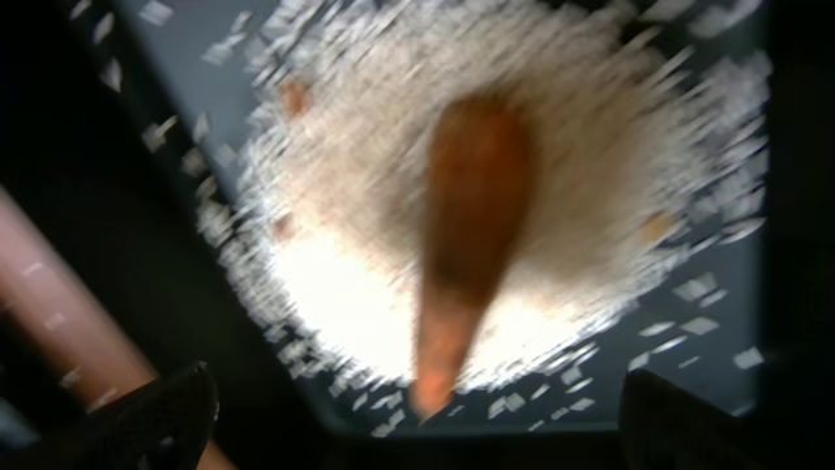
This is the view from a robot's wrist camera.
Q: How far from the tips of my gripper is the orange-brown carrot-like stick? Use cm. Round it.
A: about 6 centimeters
